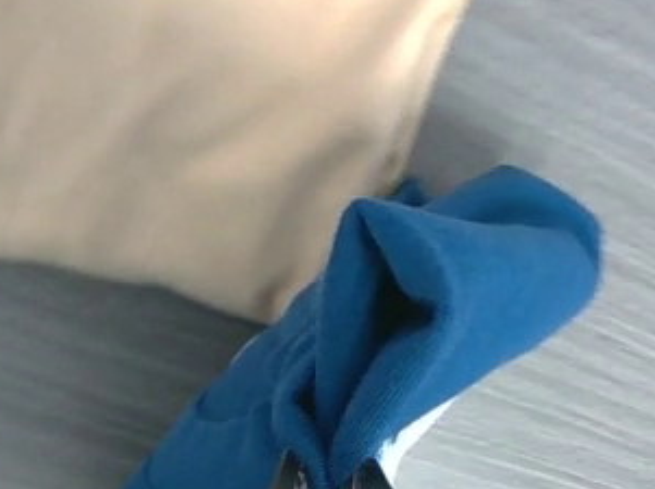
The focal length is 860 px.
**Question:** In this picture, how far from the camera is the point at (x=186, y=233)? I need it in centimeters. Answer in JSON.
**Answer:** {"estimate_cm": 27.7}

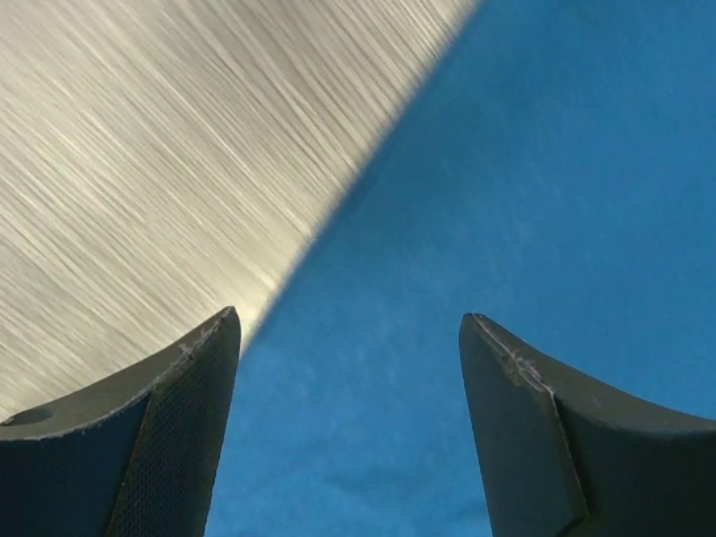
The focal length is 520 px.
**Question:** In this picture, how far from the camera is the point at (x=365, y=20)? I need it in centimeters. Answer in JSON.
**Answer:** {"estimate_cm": 21.1}

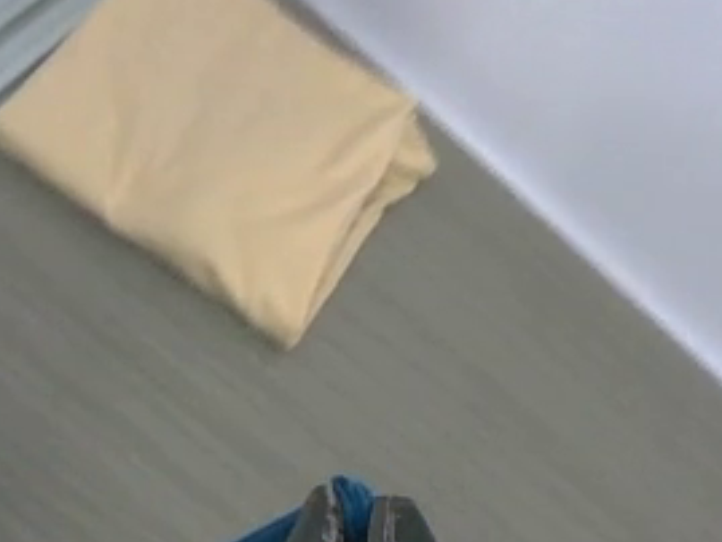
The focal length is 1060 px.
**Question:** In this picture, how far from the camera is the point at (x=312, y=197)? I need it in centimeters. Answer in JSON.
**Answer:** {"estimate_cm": 66.6}

